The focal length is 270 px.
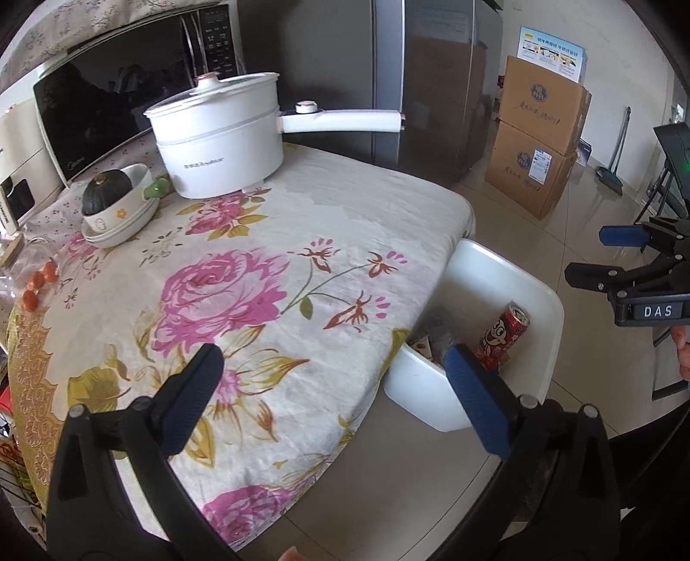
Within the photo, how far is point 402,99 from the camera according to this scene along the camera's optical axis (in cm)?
43.3

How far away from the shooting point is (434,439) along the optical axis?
0.410 metres

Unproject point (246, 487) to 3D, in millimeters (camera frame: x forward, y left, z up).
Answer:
(146, 67, -166)

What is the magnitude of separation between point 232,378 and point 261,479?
0.306ft

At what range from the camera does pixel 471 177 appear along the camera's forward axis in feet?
3.325

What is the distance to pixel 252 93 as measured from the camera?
30.2 cm

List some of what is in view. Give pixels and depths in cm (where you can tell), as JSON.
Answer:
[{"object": "dark squash", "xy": [106, 190]}, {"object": "can", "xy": [503, 332], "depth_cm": 35.9}, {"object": "floral tablecloth", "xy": [268, 242], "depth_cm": 32.2}]

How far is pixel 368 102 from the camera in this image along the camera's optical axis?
0.488 meters

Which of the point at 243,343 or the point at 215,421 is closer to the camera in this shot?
the point at 215,421

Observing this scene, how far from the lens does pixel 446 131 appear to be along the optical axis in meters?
0.646

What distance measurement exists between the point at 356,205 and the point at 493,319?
12.63 inches

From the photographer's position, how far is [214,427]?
178 mm

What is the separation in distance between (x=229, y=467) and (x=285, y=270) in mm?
207

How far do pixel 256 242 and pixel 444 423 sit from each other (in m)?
0.421

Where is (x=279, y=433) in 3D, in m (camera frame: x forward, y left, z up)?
(0.176, 0.042, -0.126)

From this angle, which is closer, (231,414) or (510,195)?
(231,414)

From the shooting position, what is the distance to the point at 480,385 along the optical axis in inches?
3.04
